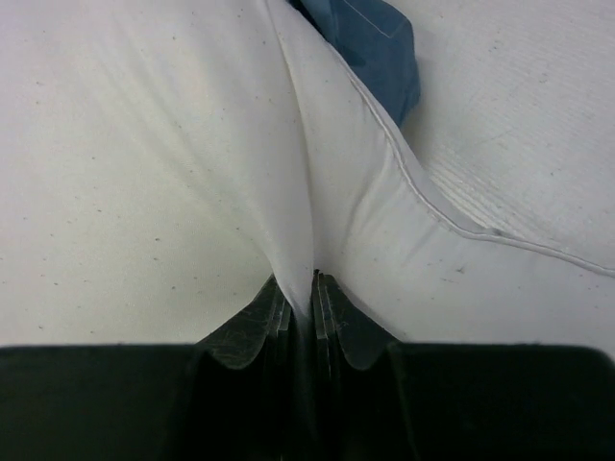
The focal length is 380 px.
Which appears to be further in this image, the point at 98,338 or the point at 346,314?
the point at 98,338

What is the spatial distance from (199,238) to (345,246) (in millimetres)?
69

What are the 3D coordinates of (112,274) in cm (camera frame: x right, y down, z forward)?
(-9.7, 2.2, 19.0)

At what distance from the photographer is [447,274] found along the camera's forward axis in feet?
0.622

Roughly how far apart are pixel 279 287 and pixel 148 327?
4.03 inches

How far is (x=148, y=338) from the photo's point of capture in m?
0.187

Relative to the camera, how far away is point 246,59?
0.544ft

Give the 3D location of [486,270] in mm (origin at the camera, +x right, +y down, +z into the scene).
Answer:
(94, 20, 191)

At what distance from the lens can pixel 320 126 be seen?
0.546 ft

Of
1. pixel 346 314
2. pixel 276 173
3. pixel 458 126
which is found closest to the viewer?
pixel 346 314

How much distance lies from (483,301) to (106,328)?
0.631 ft

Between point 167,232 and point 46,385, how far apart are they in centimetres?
16.0

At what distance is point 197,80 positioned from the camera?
0.551ft

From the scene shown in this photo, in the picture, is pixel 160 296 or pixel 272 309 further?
pixel 160 296

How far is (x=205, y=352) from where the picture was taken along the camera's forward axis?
0.033m

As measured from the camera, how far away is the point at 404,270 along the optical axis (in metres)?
0.187

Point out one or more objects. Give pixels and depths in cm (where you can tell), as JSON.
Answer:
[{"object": "pillowcase", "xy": [370, 37], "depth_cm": 19.3}, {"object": "table", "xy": [519, 115], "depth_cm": 21.7}, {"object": "pillow", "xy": [144, 144]}]

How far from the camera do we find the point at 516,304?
0.617ft
